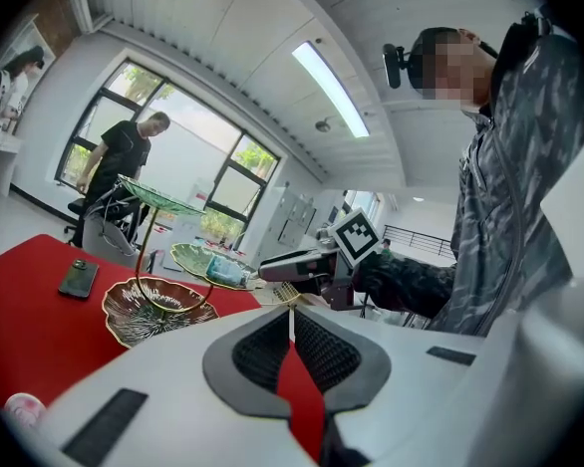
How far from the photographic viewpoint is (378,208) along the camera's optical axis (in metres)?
4.630

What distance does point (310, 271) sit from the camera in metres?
0.223

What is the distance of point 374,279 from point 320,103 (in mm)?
2355

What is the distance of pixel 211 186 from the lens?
6.172ft

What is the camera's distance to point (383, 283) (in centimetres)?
21.8

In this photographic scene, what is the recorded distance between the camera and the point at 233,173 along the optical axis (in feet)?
8.400

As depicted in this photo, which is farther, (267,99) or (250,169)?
(250,169)

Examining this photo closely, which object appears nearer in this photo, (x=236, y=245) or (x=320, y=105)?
(x=320, y=105)

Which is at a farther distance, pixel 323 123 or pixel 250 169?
pixel 250 169

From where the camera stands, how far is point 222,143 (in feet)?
7.567

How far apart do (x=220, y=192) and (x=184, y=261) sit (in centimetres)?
265.6

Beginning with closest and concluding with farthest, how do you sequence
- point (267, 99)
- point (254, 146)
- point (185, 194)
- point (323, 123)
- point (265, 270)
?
point (265, 270) → point (323, 123) → point (267, 99) → point (185, 194) → point (254, 146)

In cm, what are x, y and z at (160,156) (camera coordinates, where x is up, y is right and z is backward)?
(119.6, -206.9, -176.0)

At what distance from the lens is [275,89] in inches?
63.97

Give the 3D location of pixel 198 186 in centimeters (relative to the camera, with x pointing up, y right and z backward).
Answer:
(61.1, -122.5, -174.4)

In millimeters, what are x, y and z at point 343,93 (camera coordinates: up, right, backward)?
(1338, 492, -1070)

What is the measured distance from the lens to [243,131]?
2384 millimetres

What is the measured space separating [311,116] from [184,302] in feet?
8.628

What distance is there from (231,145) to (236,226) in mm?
1542

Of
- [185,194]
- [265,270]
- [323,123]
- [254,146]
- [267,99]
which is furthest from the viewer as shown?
[254,146]

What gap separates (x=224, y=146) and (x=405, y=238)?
552.9 cm

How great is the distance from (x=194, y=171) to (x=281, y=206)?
5.298 ft

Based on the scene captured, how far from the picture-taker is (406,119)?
127.1 centimetres
